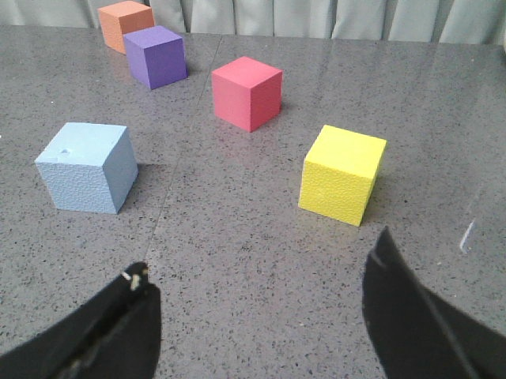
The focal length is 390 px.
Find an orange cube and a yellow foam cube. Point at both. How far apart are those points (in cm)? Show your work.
Orange cube: at (123, 17), depth ~ 59.5 cm
Yellow foam cube: at (343, 158), depth ~ 34.1 cm
Difference in the image plane ~ 35.5 cm
Depth difference = 59.5 - 34.1 = 25.4 cm
Straight-line distance = sqrt(difference in the image plane**2 + depth difference**2) = sqrt(35.5**2 + 25.4**2) = 43.7 cm
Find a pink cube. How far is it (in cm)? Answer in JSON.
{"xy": [247, 84], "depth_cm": 44.0}
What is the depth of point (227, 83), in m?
0.453
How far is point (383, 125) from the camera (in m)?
0.488
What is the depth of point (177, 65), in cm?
55.4
